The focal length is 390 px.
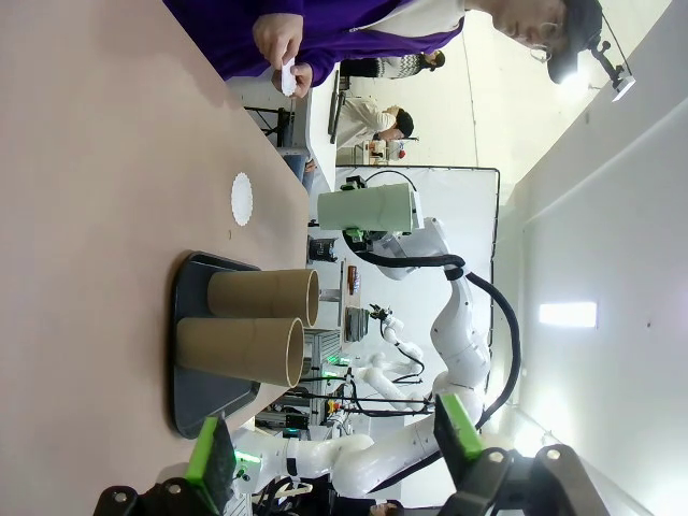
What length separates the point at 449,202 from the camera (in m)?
3.450

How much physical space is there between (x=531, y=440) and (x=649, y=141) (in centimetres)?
296.6

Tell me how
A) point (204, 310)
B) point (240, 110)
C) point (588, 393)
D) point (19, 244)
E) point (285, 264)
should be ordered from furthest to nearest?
point (588, 393) > point (285, 264) > point (240, 110) > point (204, 310) > point (19, 244)

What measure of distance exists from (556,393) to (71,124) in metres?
4.086

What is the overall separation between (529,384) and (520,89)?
3309mm

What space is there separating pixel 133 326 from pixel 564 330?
12.619 feet

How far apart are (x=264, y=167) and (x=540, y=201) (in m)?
4.059

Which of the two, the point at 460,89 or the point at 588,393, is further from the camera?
the point at 460,89

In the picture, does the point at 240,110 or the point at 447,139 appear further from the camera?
the point at 447,139

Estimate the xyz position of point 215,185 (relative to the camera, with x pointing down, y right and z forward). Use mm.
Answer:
(-126, -190, 580)

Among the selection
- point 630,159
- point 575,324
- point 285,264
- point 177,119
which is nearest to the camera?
point 177,119

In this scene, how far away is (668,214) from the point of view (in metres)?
1.918

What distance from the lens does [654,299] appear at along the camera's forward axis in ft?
6.713

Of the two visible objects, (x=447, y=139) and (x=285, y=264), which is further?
(x=447, y=139)

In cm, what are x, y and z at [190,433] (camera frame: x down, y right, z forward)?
(23.3, -20.4, 48.3)

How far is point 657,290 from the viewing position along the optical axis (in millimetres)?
2017

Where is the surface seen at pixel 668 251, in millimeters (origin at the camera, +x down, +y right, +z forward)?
(-100, 2196, 1918)

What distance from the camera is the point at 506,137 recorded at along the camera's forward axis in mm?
3837

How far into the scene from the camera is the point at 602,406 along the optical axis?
8.137 feet

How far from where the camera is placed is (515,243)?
13.897 ft

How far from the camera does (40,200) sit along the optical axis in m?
0.244

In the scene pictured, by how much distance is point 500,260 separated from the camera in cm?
427.1
